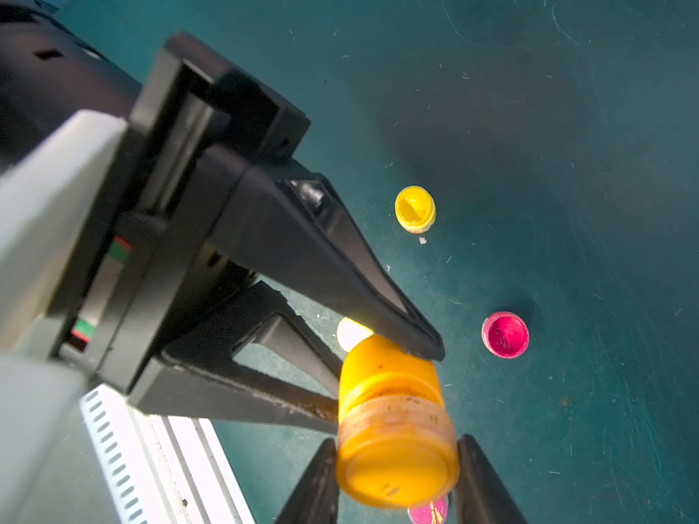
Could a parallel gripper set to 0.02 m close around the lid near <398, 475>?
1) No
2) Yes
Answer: 1
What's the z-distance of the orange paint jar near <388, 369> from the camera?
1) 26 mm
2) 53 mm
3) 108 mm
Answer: 3
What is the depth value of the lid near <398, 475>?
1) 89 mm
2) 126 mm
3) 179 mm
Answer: 1
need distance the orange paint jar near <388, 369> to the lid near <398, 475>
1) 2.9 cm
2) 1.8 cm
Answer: 1
